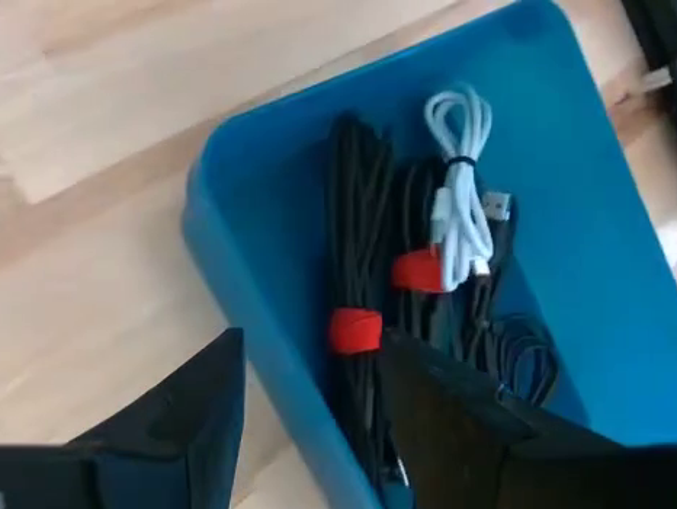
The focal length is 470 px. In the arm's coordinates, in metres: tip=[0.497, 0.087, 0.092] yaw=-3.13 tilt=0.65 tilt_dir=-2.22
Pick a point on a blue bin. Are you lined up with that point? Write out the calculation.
Blue bin: pixel (247, 314)
Going straight down, the gripper lands at: (203, 338)
Error right in the image ≈ 0.006 m
Error up in the image ≈ 0.009 m
Image right, in the arm's axes = (cos(yaw), sin(yaw)) = (cos(-3.13), sin(-3.13)) = (-1.000, -0.012)
Image up, in the arm's axes = (-sin(yaw), cos(yaw)) = (0.012, -1.000)
Move = error right · image right + error up · image up = 0.006 · (-1.000, -0.012) + 0.009 · (0.012, -1.000) = (-0.006, -0.009) m
Target = tip + move = (0.497, 0.087) + (-0.006, -0.009) = (0.491, 0.078) m
Distance to move = √((-0.006)² + (-0.009)²) = 0.011 m
Lined up (within 0.02 m)? 0.011 < 0.02, so yes
